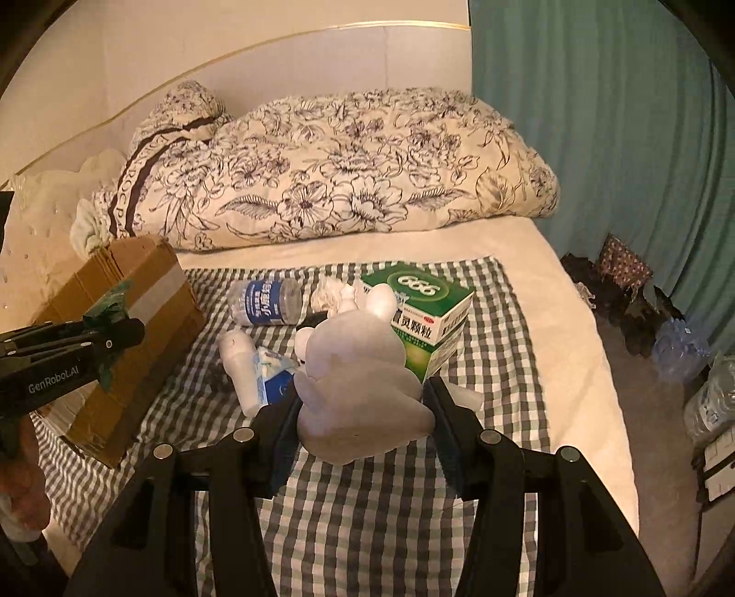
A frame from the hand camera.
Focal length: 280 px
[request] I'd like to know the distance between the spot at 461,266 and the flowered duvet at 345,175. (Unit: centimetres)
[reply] 26.9 cm
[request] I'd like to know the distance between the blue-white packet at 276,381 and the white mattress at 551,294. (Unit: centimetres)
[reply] 38.8 cm
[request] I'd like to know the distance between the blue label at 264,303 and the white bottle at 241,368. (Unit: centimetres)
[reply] 9.5 cm
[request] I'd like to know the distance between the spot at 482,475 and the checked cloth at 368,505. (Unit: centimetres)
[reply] 18.9 cm
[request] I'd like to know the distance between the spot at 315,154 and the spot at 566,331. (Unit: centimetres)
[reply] 53.9 cm
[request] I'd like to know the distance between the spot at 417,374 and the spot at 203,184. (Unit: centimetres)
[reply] 55.3 cm
